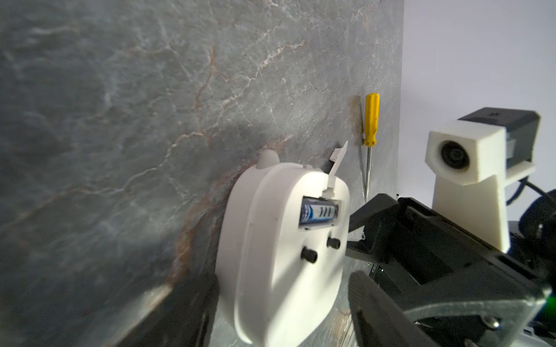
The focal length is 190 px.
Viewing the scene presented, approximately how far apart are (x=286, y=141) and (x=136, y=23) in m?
0.097

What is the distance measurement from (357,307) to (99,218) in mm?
105

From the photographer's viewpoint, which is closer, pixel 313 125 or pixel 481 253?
pixel 481 253

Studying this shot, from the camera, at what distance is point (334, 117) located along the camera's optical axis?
20.3 cm

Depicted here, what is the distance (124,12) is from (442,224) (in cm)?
20.5

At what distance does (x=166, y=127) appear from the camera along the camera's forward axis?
80 millimetres

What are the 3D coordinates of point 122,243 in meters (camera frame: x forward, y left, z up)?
(0.072, 0.058, -0.025)

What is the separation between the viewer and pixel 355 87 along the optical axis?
24.3cm

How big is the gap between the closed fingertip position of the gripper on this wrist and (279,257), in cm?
2.1

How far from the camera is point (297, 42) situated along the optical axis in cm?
14.3

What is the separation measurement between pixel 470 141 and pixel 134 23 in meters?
0.163

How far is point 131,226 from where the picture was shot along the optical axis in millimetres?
73

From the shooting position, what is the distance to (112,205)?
0.225 ft

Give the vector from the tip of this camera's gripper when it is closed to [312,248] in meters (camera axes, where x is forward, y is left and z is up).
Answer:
(0.008, -0.017, 0.012)

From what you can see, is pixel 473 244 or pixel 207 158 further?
pixel 473 244

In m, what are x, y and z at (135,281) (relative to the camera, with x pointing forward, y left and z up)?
(0.076, 0.056, -0.040)

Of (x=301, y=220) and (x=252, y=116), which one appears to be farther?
(x=252, y=116)

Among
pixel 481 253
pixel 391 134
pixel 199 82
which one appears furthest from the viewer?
pixel 391 134

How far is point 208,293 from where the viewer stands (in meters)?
0.084

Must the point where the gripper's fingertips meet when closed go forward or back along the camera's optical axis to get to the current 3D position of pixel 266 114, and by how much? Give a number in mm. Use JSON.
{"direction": "forward", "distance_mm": 29}

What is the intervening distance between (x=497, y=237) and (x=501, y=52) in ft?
1.665

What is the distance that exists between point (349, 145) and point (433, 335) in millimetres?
174

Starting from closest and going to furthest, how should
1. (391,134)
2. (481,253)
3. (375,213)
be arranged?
(481,253), (375,213), (391,134)

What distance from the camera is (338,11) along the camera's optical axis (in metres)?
0.190

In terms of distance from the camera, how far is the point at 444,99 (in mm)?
474

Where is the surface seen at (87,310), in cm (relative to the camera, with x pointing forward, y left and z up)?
(6.5, 6.5, -4.4)

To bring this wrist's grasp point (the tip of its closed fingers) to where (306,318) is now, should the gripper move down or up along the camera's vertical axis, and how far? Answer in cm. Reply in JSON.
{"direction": "down", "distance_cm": 2.4}
